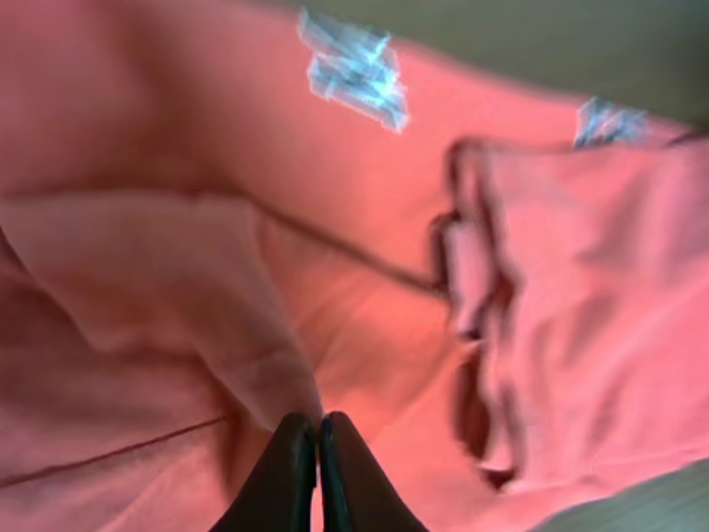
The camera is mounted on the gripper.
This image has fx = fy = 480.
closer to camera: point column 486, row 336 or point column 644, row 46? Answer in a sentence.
That would be point column 486, row 336.
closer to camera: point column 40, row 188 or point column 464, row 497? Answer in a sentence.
That would be point column 40, row 188.
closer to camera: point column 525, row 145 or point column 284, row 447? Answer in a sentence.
That would be point column 284, row 447.
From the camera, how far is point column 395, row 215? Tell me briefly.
Around 20.8 centimeters.
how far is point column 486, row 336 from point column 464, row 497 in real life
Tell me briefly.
Somewhere around 6.5 centimeters.
